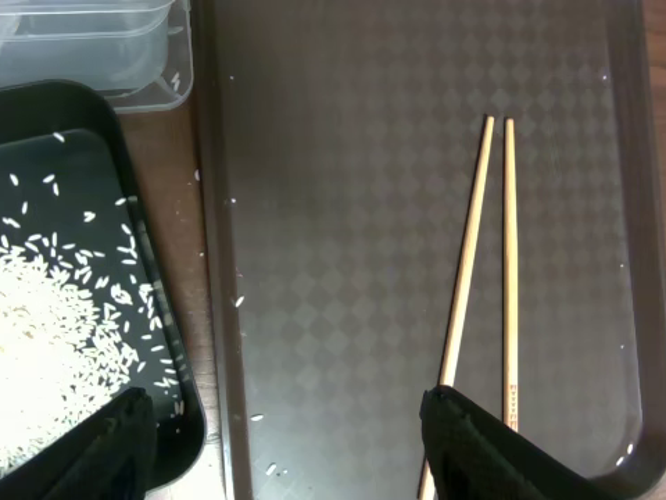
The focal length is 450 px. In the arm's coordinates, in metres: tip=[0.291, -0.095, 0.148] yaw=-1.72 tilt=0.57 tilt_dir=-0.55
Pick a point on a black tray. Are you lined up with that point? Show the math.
Black tray: at (2, 122)
Going straight down, the gripper lands at: (214, 329)
Offset right in the picture: about -0.104 m
Offset up in the picture: about 0.100 m
Picture right, in the arm's axes = (cos(yaw), sin(yaw)) = (cos(-1.72), sin(-1.72)) = (-0.149, -0.989)
Picture up, in the arm's axes = (-sin(yaw), cos(yaw)) = (0.989, -0.149)
Move = offset right * picture right + offset up * picture up = -0.104 * (-0.149, -0.989) + 0.100 * (0.989, -0.149) = (0.114, 0.088) m
Goal = tip + move = (0.291, -0.095) + (0.114, 0.088) = (0.405, -0.007) m
Distance to move = sqrt(0.114^2 + 0.088^2) = 0.144 m
Lined up (within 0.02 m)? 0.144 >= 0.02, so no
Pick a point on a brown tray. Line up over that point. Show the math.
Brown tray: at (351, 88)
Going straight down, the gripper lands at: (214, 329)
Offset right in the picture: about 0.077 m
Offset up in the picture: about 0.142 m
Picture right, in the arm's axes = (cos(yaw), sin(yaw)) = (cos(-1.72), sin(-1.72)) = (-0.149, -0.989)
Picture up, in the arm's axes = (-sin(yaw), cos(yaw)) = (0.989, -0.149)
Move = offset right * picture right + offset up * picture up = 0.077 * (-0.149, -0.989) + 0.142 * (0.989, -0.149) = (0.129, -0.097) m
Goal = tip + move = (0.291, -0.095) + (0.129, -0.097) = (0.420, -0.192) m
Distance to move = sqrt(0.129^2 + (-0.097)^2) = 0.161 m
Lined up already (within 0.02 m)? 0.161 >= 0.02, so no
